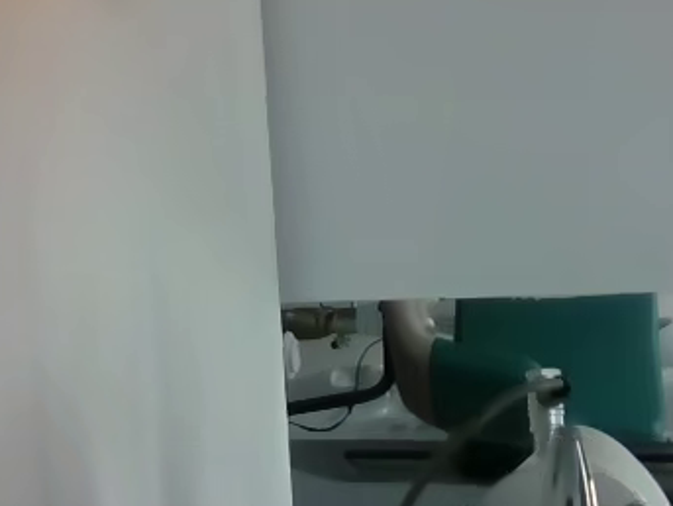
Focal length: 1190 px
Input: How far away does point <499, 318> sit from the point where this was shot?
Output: 169.8 centimetres
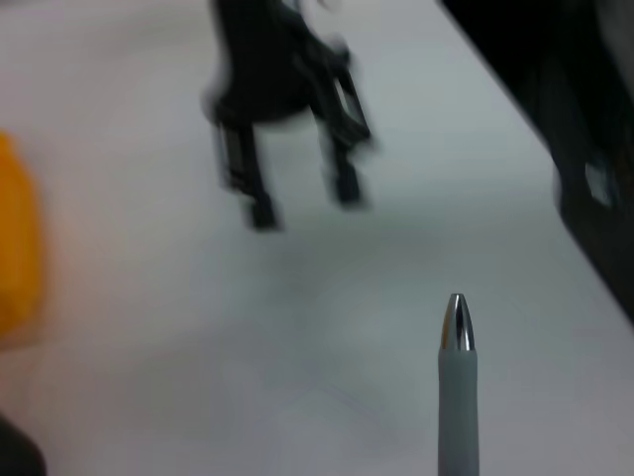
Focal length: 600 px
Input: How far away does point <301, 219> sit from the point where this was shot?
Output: 43.8 centimetres
